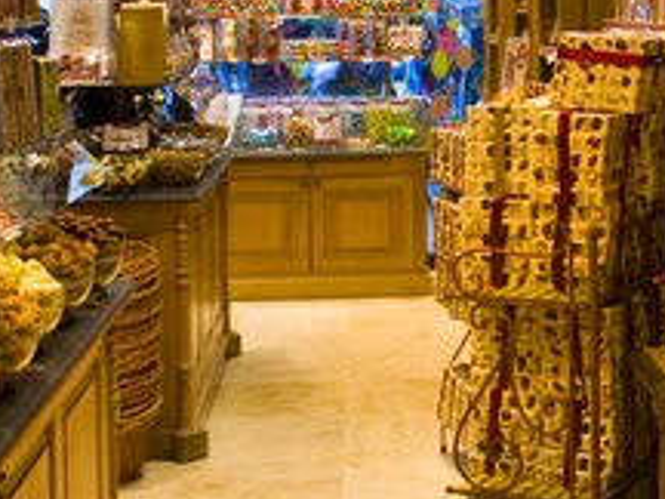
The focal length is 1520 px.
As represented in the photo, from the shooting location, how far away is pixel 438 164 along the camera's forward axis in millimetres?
5036

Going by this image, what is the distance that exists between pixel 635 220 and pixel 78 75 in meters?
3.02

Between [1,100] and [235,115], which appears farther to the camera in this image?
[235,115]

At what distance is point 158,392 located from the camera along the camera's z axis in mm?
6286

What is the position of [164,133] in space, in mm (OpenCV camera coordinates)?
(-820, -571, 7566)

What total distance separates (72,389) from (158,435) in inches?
106

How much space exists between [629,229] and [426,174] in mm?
5783

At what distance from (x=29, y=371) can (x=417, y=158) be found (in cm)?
614

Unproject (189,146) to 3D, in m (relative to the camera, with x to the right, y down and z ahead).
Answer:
(-0.66, -0.48, 7.09)

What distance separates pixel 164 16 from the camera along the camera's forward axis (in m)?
6.36

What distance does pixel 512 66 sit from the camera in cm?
744

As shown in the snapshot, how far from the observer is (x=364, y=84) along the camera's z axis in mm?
10015

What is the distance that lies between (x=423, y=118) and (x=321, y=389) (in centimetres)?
283

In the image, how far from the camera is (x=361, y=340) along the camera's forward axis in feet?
27.5

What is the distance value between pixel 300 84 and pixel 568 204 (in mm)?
6498

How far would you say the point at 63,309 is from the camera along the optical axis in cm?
401

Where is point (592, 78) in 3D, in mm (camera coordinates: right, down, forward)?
(669, -440, 3860)

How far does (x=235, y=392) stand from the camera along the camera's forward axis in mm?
7347

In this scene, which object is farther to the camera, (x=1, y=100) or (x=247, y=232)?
(x=247, y=232)

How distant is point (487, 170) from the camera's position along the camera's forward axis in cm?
373
